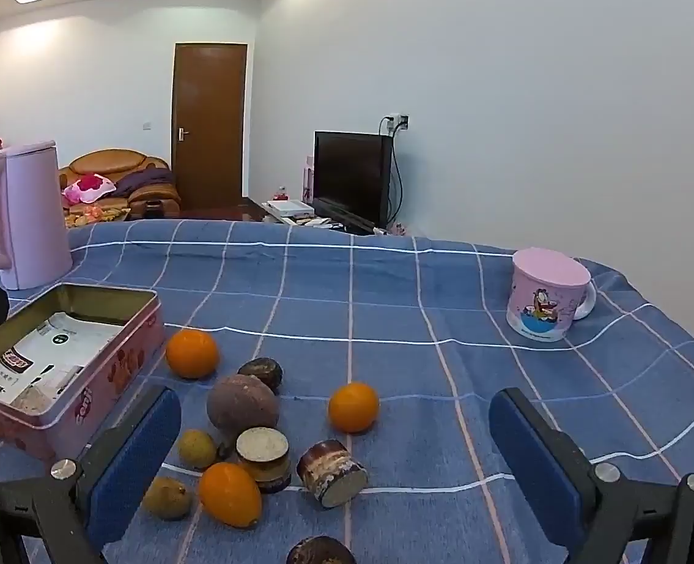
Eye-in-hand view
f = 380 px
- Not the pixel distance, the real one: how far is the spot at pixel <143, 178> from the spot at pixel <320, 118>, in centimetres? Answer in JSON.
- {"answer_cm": 188}
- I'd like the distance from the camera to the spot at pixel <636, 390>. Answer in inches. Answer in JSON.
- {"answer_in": 11}
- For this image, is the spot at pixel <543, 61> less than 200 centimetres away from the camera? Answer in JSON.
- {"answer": true}
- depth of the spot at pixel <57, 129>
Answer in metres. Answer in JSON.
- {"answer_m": 2.98}
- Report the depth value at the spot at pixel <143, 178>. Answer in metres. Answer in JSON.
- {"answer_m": 3.12}
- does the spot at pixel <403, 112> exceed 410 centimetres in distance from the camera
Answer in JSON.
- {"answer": false}
